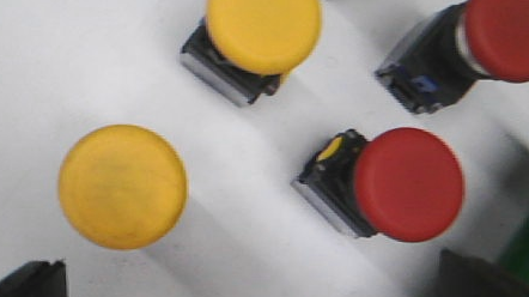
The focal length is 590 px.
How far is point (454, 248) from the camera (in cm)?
27.7
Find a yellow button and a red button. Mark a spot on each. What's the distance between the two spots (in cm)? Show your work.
Yellow button: at (122, 188), depth ≈ 17.5 cm
Red button: at (407, 180), depth ≈ 19.4 cm
Gap in the image plane ≈ 9.0 cm
Depth gap = 19.4 - 17.5 = 1.9 cm
Total distance = √(gap in the image plane² + depth gap²) = √(9.0² + 1.9²) = 9.2 cm
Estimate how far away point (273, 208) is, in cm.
26.1
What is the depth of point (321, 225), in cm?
26.5
